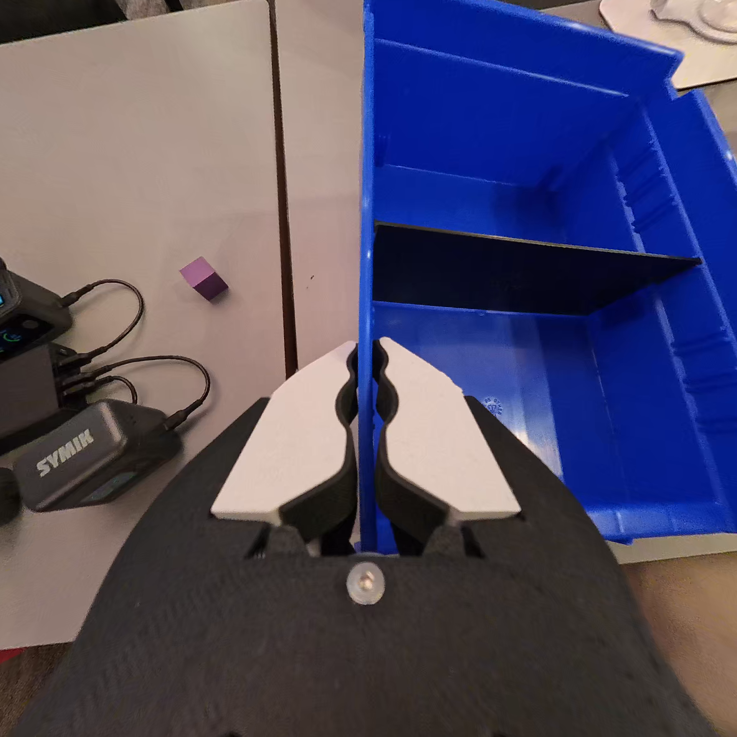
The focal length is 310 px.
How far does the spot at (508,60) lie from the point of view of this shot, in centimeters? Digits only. 20.2
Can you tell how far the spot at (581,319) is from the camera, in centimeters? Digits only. 24.4
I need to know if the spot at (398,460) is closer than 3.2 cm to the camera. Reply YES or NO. NO
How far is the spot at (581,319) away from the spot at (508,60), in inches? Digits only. 7.3
